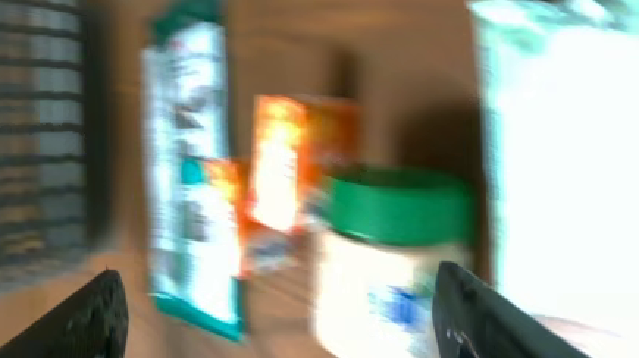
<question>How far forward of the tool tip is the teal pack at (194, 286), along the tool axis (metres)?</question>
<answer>0.253 m</answer>
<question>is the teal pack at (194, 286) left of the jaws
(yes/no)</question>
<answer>yes</answer>
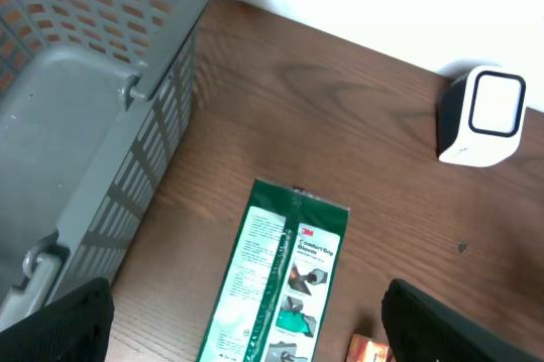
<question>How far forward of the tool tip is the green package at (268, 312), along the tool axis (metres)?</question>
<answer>0.222 m</answer>
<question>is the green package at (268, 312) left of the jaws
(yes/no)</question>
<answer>no</answer>
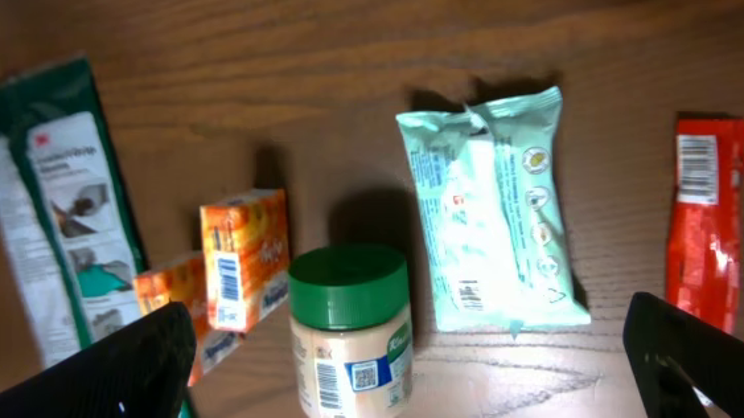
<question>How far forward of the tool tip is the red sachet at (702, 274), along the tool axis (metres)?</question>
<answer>0.100 m</answer>
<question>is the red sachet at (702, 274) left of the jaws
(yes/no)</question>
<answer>no</answer>
